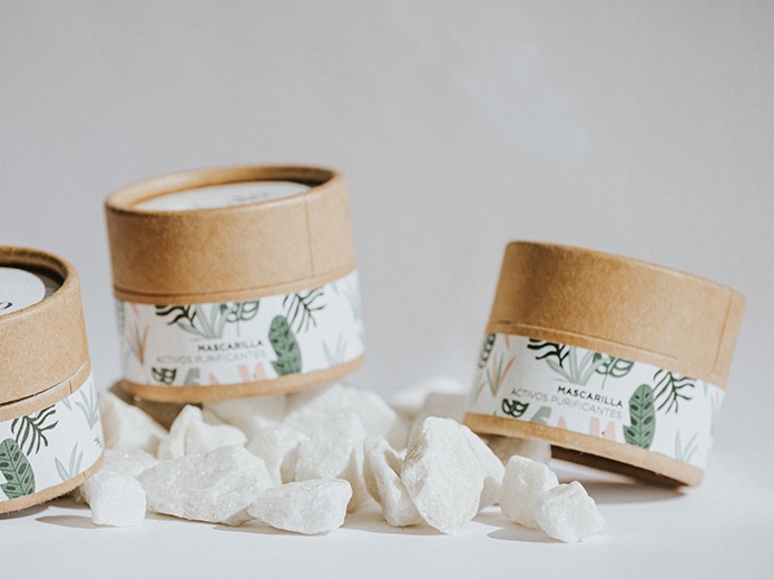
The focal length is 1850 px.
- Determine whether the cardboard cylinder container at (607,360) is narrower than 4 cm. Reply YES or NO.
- NO
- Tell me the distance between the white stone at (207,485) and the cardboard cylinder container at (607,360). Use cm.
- Estimated: 12 cm.
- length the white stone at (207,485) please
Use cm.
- around 3 cm
